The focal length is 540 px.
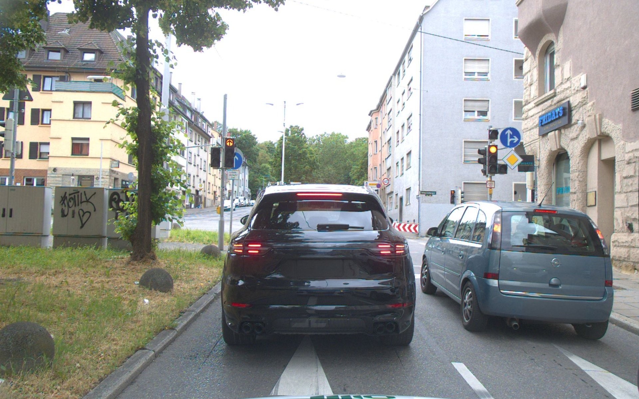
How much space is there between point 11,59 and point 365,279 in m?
8.37

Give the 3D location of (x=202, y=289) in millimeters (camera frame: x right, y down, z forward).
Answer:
(-1894, 1380, 8308)

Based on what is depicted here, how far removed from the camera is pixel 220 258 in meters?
11.8

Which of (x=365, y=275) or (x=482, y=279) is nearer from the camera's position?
(x=365, y=275)

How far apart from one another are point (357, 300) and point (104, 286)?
450 cm

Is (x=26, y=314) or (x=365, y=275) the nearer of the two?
(x=365, y=275)

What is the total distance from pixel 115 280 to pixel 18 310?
2.46m

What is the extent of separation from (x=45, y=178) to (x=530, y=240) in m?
51.2

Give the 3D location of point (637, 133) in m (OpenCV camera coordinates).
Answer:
(6.84, -1.31, 11.74)

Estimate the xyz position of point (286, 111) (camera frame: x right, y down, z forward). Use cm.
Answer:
(-336, -708, 4704)

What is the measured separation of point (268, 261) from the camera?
4985mm

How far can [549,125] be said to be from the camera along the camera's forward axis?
1597 cm

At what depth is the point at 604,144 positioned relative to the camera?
1353 cm

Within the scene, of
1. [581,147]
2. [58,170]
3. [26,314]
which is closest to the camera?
[26,314]

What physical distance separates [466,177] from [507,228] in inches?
1209

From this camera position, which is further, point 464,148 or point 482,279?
point 464,148

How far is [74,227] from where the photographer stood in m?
12.2

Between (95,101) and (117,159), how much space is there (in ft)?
16.6

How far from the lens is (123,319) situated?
599 centimetres

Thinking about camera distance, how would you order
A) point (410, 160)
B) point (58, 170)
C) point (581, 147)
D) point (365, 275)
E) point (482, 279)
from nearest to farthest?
point (365, 275)
point (482, 279)
point (581, 147)
point (410, 160)
point (58, 170)

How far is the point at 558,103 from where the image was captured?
15636mm

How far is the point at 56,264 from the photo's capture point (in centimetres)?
948

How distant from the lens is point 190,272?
9.71m
